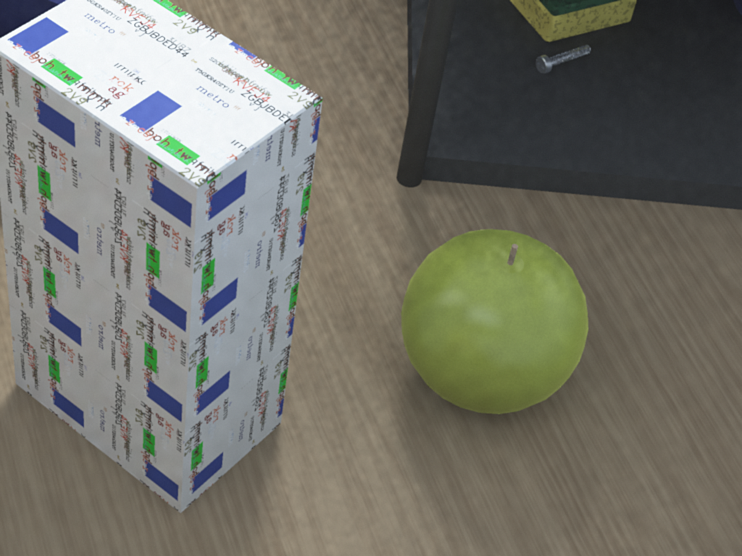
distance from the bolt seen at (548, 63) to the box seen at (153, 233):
34.8 cm
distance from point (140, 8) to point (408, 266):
23.0 cm
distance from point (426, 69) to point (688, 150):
16.0 cm
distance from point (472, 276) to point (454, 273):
0.8 cm
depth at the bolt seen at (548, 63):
79.7 cm
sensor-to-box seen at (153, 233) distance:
50.7 cm
